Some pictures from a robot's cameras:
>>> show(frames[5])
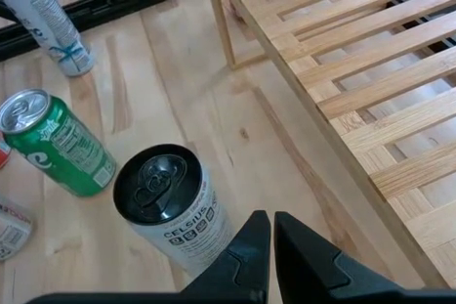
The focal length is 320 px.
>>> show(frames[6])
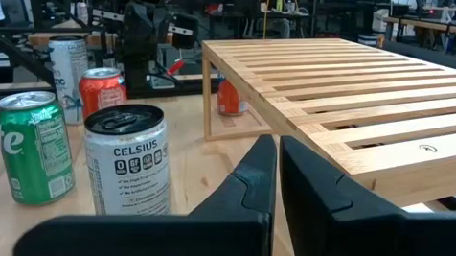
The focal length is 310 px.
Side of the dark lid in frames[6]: left.
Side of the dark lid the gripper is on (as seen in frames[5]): right
